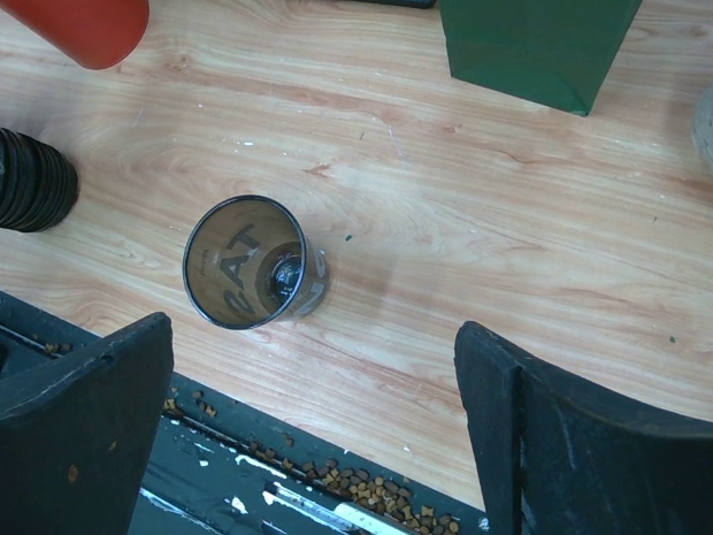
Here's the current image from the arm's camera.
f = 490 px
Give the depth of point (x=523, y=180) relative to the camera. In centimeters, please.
It's 37.3 centimeters away.
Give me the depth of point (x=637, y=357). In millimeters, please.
Its depth is about 334 millimeters.
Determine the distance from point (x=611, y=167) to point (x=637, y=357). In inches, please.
Around 5.2 inches, point to point.
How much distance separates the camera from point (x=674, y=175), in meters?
0.348 meters.
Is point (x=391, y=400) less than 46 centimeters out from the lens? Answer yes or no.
Yes.
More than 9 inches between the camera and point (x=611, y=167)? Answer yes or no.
Yes.
